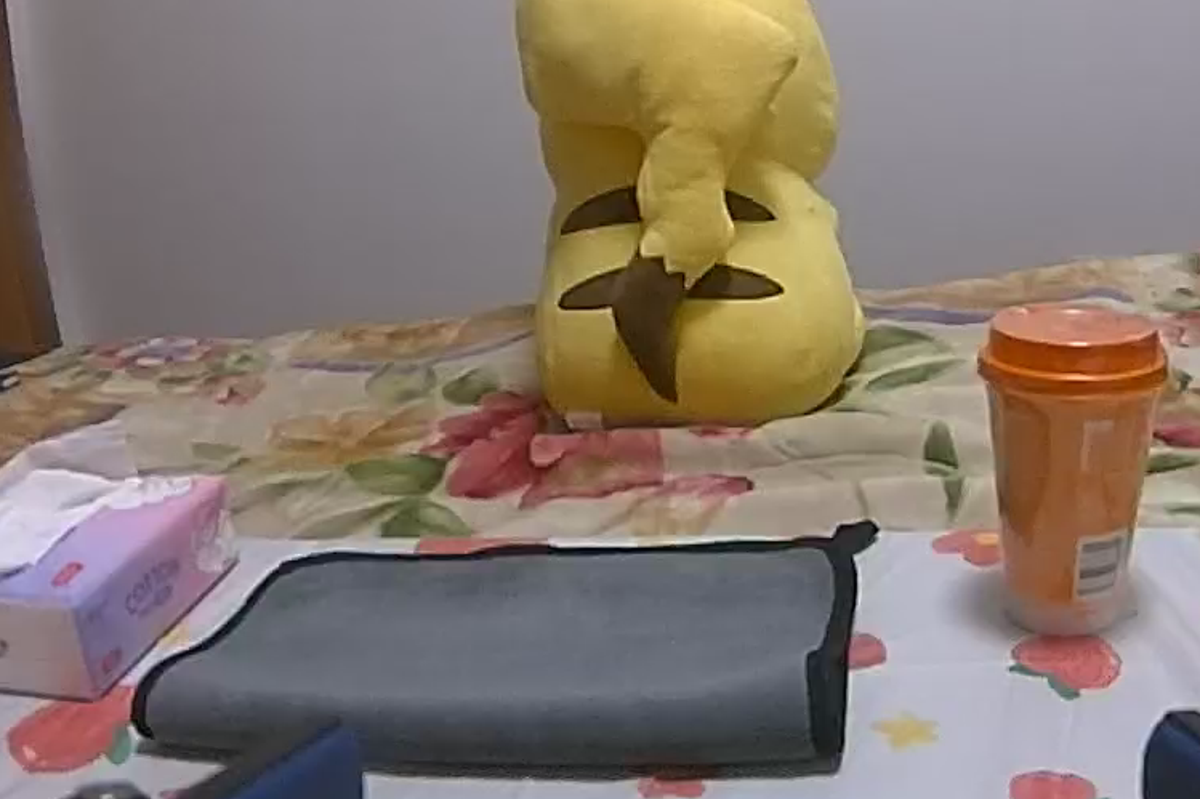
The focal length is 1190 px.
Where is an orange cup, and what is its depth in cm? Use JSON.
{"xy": [1069, 373], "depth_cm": 46.6}
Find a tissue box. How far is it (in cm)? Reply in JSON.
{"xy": [63, 626], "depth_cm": 47.6}
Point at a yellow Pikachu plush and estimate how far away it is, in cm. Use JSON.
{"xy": [676, 77], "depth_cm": 74.4}
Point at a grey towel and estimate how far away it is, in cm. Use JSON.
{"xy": [516, 655], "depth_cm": 49.4}
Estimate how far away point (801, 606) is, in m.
0.527
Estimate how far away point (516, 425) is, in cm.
89.0
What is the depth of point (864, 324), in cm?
101.1
